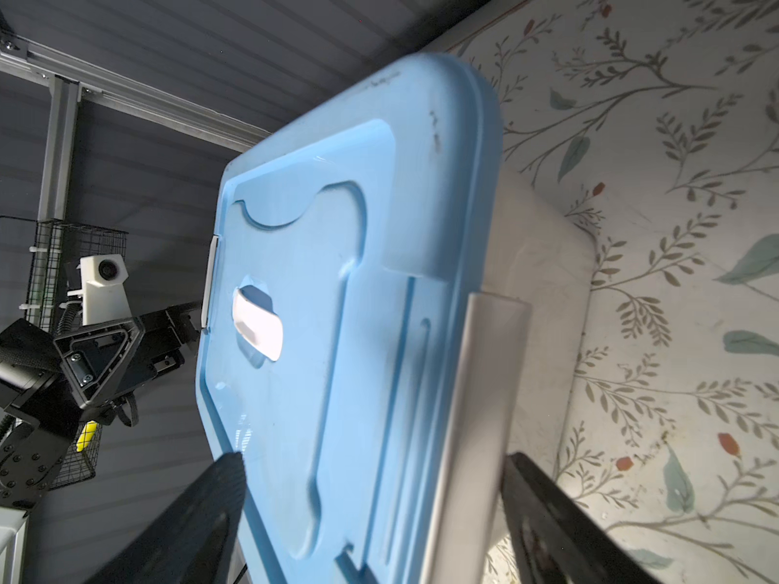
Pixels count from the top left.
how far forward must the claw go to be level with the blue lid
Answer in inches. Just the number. 2.6
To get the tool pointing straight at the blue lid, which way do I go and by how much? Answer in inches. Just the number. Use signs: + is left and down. 0.2, -2.1
